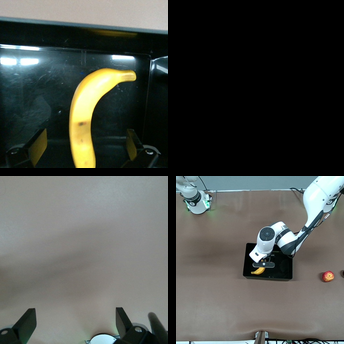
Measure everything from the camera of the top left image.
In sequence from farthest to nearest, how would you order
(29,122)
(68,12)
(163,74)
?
(29,122) > (68,12) > (163,74)

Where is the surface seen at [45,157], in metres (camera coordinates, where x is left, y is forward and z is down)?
(0.068, 0.241, 0.129)

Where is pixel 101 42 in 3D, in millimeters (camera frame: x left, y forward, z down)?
(-23, 176, -54)

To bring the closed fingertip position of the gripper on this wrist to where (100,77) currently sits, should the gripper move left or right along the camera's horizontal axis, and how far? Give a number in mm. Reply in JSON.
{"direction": "right", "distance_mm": 20}

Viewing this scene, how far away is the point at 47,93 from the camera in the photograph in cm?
23.0

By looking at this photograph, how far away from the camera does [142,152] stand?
101mm

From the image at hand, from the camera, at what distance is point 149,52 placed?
0.21 m

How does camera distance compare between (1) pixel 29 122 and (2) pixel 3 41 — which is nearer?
(2) pixel 3 41

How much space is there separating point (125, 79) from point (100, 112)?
0.07 meters

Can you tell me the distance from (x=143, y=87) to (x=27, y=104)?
19.9 cm

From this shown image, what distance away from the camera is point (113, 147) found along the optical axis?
23.8 cm

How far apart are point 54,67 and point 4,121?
0.12m

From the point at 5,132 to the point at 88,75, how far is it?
0.17 m

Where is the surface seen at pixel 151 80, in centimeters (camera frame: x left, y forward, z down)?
(-11.4, 21.9, -0.6)

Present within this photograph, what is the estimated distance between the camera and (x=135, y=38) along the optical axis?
0.477ft

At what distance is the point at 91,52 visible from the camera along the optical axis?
22.0 cm

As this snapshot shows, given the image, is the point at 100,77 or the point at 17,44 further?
the point at 17,44

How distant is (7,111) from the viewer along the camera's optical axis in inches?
9.22

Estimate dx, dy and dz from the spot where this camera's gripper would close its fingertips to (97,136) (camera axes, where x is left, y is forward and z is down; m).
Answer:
(-0.021, 0.072, 0.029)

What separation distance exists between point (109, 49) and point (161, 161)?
16.2cm

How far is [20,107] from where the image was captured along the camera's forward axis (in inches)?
9.17

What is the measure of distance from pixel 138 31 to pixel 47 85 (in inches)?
6.34

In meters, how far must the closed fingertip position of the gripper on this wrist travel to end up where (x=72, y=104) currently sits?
0.05

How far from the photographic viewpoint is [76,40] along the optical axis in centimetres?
17.4

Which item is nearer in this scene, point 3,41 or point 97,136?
point 3,41

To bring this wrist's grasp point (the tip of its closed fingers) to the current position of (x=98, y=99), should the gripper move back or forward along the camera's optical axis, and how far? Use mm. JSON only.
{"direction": "forward", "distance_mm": 35}

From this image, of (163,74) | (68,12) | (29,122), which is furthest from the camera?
(29,122)
